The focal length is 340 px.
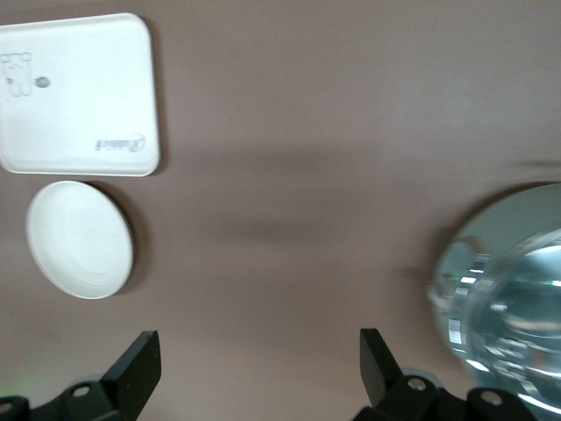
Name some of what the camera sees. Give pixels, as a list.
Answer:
- pot [508,288]

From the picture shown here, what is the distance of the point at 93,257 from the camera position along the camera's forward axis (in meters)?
0.57

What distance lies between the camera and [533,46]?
1.159ft

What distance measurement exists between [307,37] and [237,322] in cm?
41.5

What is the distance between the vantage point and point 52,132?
1.748 ft

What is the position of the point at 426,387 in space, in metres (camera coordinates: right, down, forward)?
(0.043, 0.053, 0.101)

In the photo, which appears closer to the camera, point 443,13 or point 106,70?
point 443,13

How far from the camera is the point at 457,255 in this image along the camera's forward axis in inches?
14.05

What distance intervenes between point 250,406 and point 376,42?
57.1cm

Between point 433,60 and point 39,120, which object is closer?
point 433,60

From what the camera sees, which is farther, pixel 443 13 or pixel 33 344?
pixel 33 344

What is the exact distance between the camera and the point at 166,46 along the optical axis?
1.502 ft

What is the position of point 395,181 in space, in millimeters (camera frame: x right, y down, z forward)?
(140, -37, 420)

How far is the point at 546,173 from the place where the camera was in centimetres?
37.5

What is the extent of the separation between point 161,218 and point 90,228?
0.14m

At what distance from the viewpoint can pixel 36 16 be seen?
0.50 m

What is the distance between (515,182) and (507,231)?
0.10 m

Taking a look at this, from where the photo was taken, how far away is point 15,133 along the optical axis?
21.78 inches
